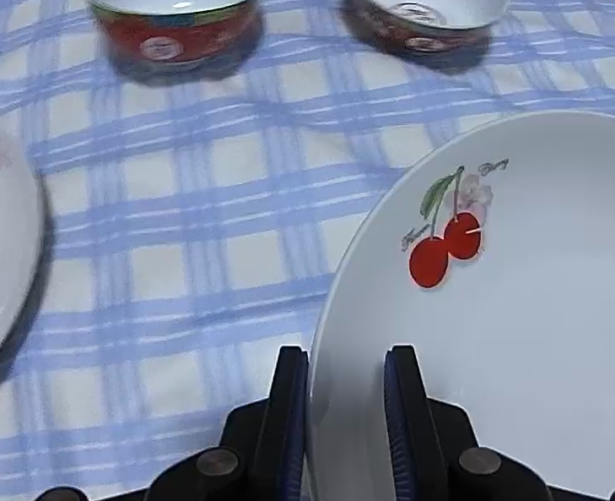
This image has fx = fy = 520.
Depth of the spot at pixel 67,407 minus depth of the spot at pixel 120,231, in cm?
-3.9 centimetres
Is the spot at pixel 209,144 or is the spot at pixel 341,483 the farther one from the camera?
The spot at pixel 209,144
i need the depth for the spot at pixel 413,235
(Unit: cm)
13.9 centimetres
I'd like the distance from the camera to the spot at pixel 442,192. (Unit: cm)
14.1 centimetres
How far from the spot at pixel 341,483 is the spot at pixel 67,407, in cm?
16.7 centimetres
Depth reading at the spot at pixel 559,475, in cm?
14.1 centimetres
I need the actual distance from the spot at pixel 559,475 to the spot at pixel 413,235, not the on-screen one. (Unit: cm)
9.1 centimetres
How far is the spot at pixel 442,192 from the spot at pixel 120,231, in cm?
18.4 centimetres
